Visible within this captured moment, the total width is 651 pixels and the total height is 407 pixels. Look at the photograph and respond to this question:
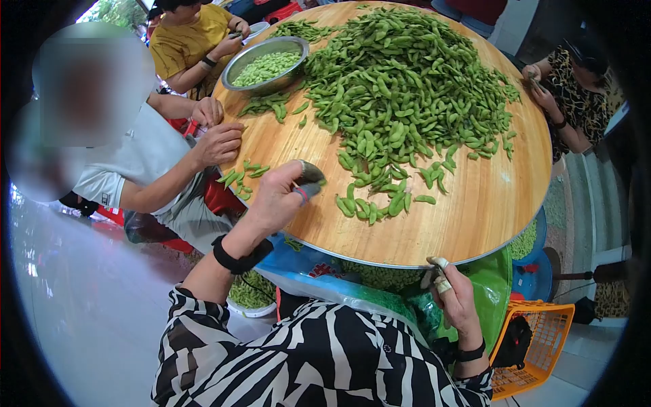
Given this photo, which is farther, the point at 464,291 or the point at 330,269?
the point at 330,269

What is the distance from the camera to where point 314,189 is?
306 millimetres

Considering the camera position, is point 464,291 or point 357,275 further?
point 357,275

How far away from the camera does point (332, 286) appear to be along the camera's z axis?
37.0 centimetres

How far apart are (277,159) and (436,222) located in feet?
1.125

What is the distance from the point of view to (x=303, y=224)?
1.254 ft

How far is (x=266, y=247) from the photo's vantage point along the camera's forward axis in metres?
0.342

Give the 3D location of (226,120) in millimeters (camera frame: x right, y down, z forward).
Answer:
(-273, -249, 478)

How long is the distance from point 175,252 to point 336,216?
4.810 feet

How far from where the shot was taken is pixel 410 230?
1.159ft

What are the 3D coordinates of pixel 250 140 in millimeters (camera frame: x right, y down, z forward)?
(-180, -167, 441)

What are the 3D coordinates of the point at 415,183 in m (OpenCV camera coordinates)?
(0.168, -0.055, 0.371)

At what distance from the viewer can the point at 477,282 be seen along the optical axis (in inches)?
16.02

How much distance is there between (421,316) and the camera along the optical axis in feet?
1.406

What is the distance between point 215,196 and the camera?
0.800 meters

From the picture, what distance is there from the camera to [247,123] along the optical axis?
0.461 metres

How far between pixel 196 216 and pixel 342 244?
57.8 cm

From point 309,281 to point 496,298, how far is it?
46.0 cm

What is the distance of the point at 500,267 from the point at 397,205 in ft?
1.162

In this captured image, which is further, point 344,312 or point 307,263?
point 307,263

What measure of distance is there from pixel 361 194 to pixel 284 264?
0.258 metres
